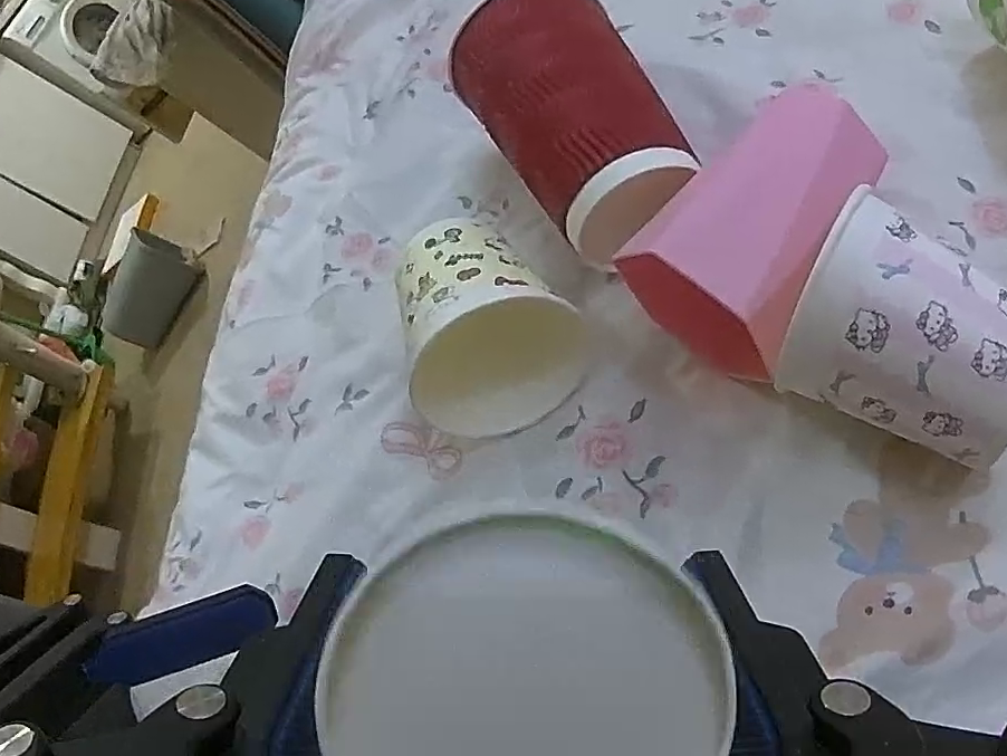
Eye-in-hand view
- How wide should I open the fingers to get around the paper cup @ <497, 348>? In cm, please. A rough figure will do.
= 6
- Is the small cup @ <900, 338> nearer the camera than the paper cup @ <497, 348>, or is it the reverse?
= small cup
